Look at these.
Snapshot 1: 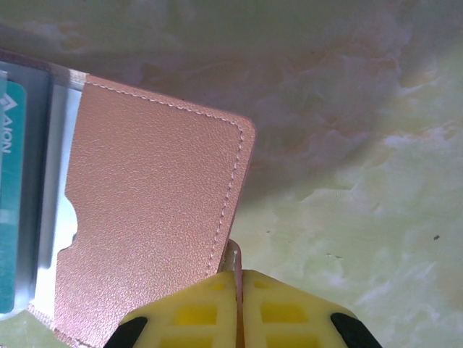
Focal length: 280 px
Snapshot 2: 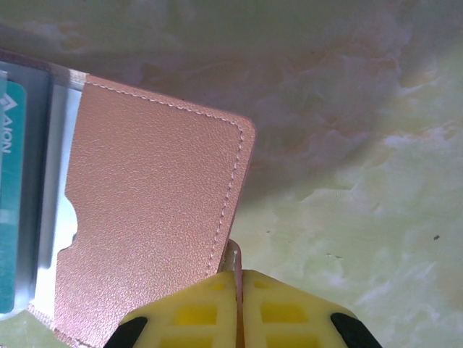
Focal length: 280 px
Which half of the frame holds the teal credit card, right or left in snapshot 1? left
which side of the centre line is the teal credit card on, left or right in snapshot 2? left
